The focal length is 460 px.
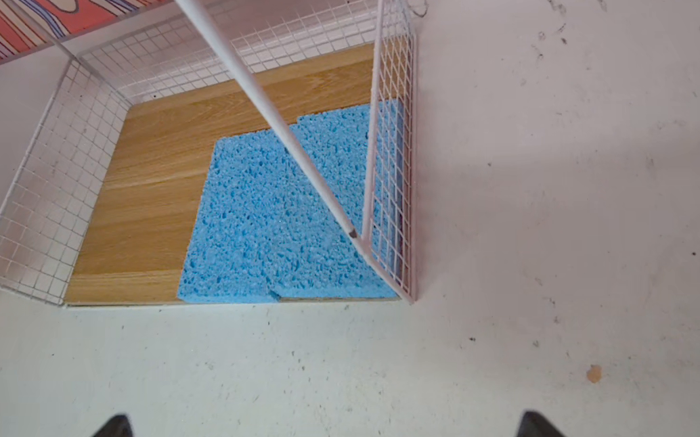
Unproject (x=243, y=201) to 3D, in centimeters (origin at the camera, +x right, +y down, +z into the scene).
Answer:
(-7.7, -1.2, 31.9)

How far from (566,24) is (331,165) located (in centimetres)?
18.4

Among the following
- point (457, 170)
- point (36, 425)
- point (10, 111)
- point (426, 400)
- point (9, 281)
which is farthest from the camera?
point (10, 111)

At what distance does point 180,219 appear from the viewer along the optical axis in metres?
0.354

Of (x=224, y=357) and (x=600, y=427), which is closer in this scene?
(x=600, y=427)

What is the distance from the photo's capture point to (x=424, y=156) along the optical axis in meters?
0.311

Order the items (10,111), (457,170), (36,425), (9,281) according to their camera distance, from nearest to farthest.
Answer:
(457,170), (36,425), (9,281), (10,111)

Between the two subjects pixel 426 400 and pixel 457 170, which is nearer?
pixel 426 400

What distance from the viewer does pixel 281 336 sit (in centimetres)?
29.8

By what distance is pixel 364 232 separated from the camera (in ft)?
0.680

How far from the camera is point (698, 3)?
0.930 feet

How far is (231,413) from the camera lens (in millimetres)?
290

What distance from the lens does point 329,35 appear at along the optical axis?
0.380 m

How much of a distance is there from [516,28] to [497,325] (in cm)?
19.7

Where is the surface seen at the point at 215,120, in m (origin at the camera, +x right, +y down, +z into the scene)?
(-0.119, -0.081, 0.385)

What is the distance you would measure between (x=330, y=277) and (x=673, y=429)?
0.169m

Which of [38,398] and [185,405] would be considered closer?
[185,405]

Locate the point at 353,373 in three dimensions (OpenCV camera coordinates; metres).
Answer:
(0.001, 0.083, 0.272)

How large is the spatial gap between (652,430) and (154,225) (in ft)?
1.098

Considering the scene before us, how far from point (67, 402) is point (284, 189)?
0.747 feet

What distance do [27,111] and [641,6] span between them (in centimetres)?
65.3

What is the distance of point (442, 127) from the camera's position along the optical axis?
0.315 meters

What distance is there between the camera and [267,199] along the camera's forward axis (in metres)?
0.312
